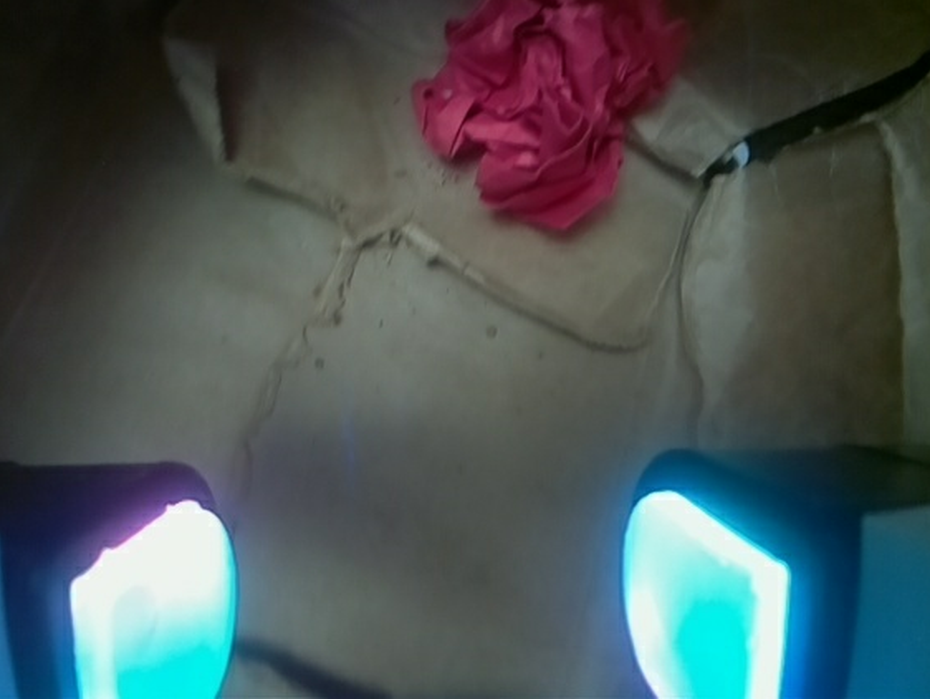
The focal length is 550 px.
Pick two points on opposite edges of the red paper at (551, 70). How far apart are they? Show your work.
Real size ≈ 5.1 cm
Endpoints: (483, 0), (623, 144)
Size in the image = sqrt((623 - 483)^2 + (144 - 0)^2) = 201 px
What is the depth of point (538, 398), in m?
0.148
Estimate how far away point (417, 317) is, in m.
0.150
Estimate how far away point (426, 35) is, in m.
0.155
